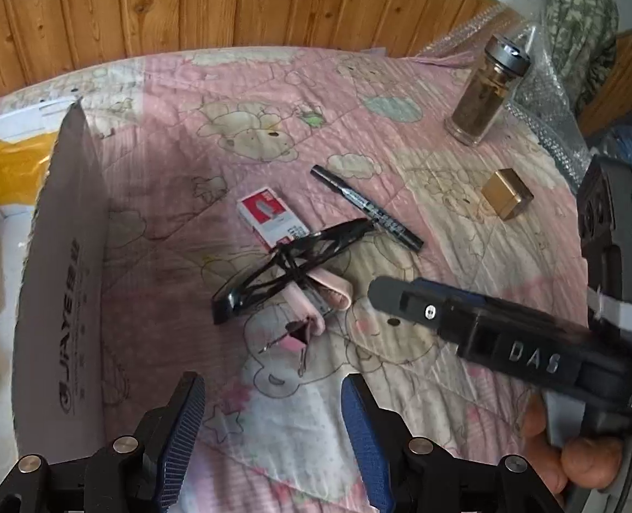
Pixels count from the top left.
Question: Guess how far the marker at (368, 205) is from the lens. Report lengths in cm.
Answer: It's 32.4 centimetres away.

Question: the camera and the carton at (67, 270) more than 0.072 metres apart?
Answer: yes

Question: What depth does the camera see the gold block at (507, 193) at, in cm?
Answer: It's about 37.4 centimetres away.

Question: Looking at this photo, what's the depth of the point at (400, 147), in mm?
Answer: It's about 410 millimetres away.

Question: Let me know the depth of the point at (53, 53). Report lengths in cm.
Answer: 33.5 centimetres, roughly.

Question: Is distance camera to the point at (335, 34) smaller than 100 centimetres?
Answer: yes

